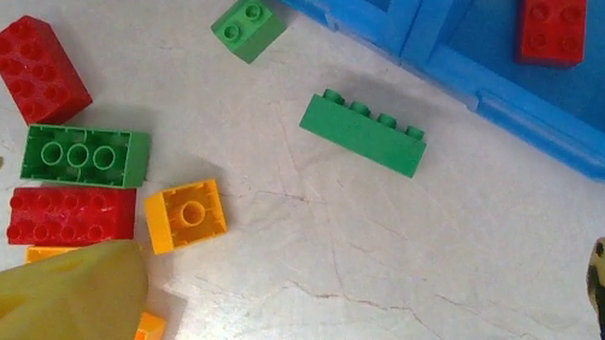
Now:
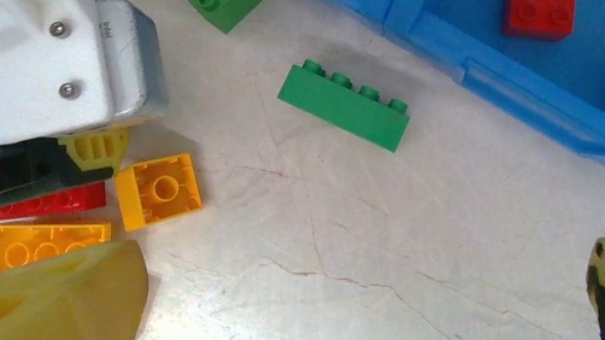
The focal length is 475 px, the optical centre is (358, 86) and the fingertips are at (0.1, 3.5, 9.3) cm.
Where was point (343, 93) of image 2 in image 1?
[362, 121]
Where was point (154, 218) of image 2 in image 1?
[182, 242]
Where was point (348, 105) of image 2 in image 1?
[367, 132]
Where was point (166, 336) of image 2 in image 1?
out of view
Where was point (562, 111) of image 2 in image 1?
[573, 138]
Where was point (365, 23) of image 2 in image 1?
[382, 54]
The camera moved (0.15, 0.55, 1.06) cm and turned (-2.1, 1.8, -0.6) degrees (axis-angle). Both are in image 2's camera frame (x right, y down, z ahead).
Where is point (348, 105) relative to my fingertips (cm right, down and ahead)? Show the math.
Same point in image 1: (367, 132)
Lens distortion: small
With the camera's turn undone = (367, 132) rotated by (2.1, -1.8, 0.6) degrees = (352, 114)
Disparity in y = 114 - 105 = 9 px, too small to triangulate
Estimated depth ≈ 23.1 cm
Right of the camera = (x - centre x) · depth / focal length = (348 - 358) · 23.1 / 475 = -0.5 cm
Down from the camera = (y - centre y) · depth / focal length = (105 - 86) · 23.1 / 475 = 0.9 cm
From the fingertips = (right, down, depth) - fingertips = (-0.5, 0.9, 23.1) - (0.1, 3.5, 9.3) = (-0.6, -2.6, 13.8) cm
Would the fingertips close on that exact spot? no
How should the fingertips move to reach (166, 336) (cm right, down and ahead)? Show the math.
Same point in image 1: out of view, so can't triangulate
Estimated depth ≈ 25.2 cm
Right of the camera ≈ -10.3 cm
Down from the camera ≈ 13.5 cm
From the fingertips = (right, down, depth) - fingertips = (-10.3, 13.5, 25.2) - (0.1, 3.5, 9.3) = (-10.4, 10.0, 15.9) cm
Would the fingertips close on that exact spot? no
